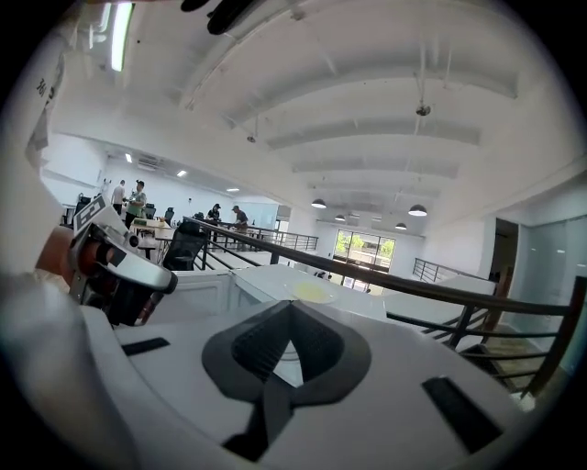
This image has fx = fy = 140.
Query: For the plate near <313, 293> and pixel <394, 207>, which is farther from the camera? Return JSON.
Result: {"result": "pixel <394, 207>"}
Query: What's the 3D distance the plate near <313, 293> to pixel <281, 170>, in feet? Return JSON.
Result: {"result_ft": 17}
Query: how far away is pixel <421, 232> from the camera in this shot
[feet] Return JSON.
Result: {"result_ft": 17}
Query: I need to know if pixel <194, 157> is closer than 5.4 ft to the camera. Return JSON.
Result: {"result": false}
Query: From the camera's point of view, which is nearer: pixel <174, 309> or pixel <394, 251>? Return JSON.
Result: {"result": "pixel <174, 309>"}
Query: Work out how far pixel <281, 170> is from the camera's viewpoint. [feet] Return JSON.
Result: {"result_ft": 16}
